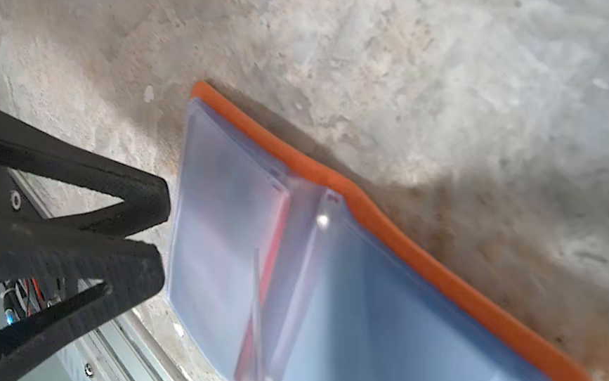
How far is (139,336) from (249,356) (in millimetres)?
119

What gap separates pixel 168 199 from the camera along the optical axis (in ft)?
0.509

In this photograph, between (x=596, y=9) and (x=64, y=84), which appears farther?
(x=64, y=84)

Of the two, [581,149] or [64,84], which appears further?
[64,84]

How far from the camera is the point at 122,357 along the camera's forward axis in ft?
0.948

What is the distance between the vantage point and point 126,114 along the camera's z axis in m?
0.221

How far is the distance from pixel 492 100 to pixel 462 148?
0.013m

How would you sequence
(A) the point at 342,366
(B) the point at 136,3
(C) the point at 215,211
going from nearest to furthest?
(A) the point at 342,366, (C) the point at 215,211, (B) the point at 136,3

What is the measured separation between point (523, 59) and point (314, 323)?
8.9cm

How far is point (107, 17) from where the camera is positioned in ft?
0.692

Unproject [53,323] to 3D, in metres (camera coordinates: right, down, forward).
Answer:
(-0.071, 0.035, 0.125)

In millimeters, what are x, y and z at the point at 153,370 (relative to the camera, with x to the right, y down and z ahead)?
(-89, 97, 265)

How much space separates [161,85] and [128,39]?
29mm

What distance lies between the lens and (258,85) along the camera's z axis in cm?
15.7

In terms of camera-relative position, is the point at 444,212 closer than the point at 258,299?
Yes

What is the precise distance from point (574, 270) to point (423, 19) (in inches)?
2.42

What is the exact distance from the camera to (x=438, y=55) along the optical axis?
11.6 cm

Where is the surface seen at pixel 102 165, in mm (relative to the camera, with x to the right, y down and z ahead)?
(-65, -7, 143)

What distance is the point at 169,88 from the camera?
19.2 centimetres

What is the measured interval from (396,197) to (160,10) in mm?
119

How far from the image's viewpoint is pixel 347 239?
0.134 meters

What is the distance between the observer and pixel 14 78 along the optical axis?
12.51 inches

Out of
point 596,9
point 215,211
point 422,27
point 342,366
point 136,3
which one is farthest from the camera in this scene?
point 136,3
